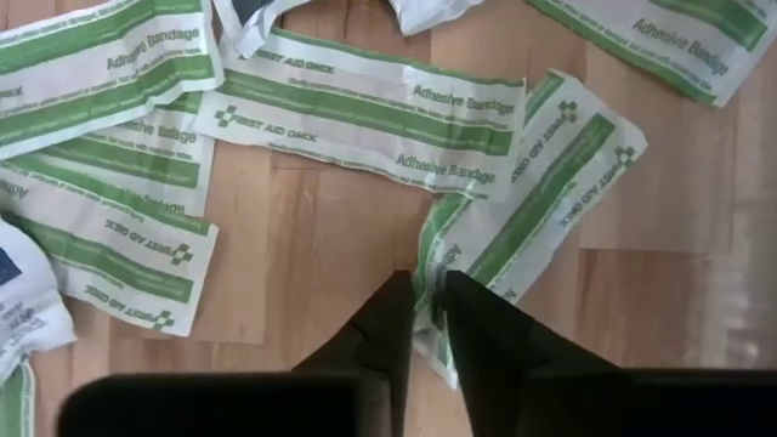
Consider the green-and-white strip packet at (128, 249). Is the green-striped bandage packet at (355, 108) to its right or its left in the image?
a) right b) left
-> a
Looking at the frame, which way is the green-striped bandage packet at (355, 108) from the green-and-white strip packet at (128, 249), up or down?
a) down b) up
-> b
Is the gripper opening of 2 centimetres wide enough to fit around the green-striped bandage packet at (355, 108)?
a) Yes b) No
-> b
